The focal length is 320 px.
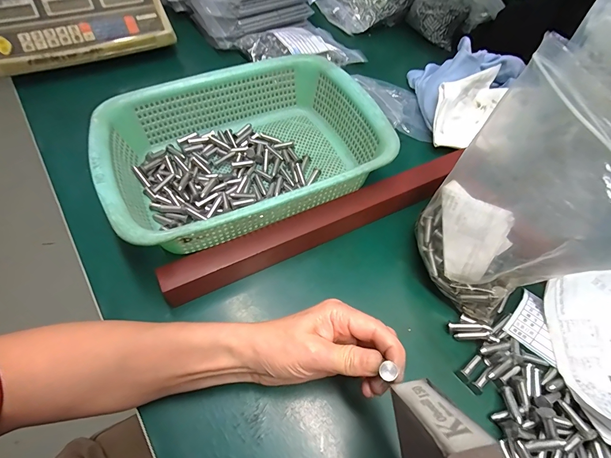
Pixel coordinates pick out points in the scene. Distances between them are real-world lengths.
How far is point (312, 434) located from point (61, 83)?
23.04 inches

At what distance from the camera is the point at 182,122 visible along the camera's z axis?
0.41m

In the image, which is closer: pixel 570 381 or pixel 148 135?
pixel 570 381

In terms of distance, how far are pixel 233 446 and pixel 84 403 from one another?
116 millimetres

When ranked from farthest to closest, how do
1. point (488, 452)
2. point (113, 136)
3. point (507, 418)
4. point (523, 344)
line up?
point (113, 136) → point (523, 344) → point (507, 418) → point (488, 452)

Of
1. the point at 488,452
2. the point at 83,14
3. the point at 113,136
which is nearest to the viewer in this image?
the point at 488,452

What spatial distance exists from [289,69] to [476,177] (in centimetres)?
27.2

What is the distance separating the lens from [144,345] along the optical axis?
0.24 m

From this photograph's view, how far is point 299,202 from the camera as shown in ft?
1.11

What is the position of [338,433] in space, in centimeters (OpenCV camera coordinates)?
(2.7, 16.7, 26.4)

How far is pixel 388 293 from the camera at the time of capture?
13.64 inches

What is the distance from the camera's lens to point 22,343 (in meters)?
0.24

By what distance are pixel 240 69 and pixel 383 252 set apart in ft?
0.94

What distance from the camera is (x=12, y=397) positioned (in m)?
0.22

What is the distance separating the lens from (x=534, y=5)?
1.710ft

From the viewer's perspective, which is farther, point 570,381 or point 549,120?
point 570,381

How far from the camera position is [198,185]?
1.253ft

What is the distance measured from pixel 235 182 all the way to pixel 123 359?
22.4 cm

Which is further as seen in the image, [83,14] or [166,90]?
[83,14]

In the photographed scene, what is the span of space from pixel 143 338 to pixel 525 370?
0.33 m

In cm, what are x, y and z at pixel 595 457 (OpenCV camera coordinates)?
(22.7, 17.9, 25.2)

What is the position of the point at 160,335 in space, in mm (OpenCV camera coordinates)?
(-111, 82, 248)

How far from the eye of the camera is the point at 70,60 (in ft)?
1.54
